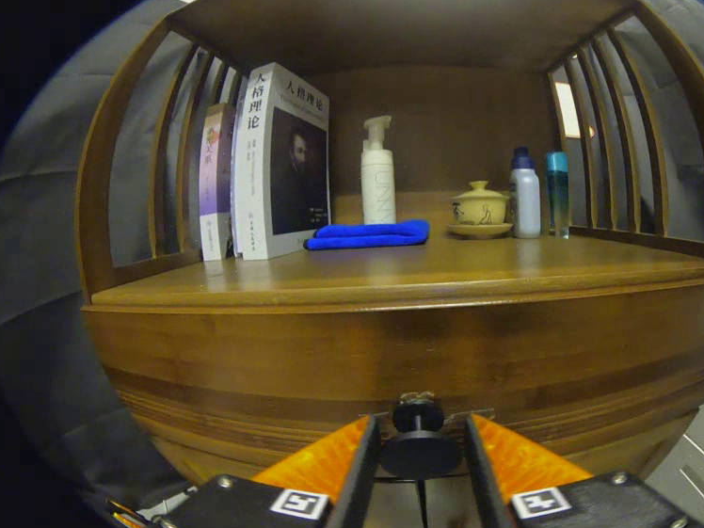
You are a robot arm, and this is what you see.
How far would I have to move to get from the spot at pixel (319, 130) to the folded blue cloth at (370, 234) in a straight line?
~20.6 cm.

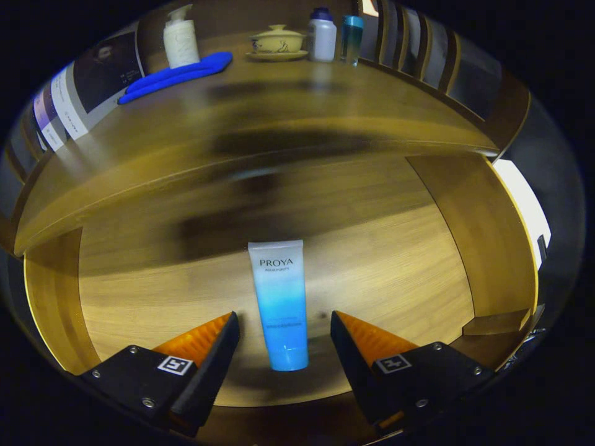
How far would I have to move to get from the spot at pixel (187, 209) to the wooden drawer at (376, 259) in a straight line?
~20.6 cm.

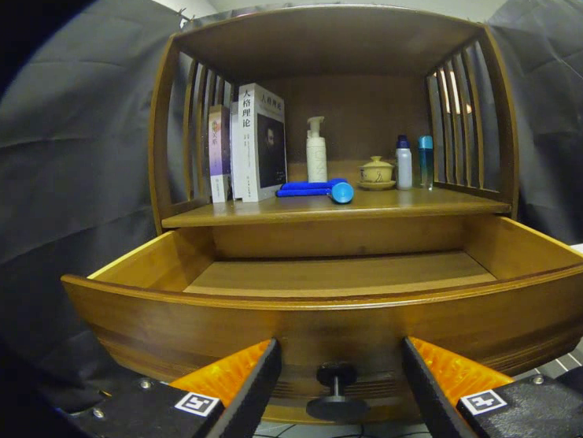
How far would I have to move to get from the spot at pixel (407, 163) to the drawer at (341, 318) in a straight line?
~48.2 cm.

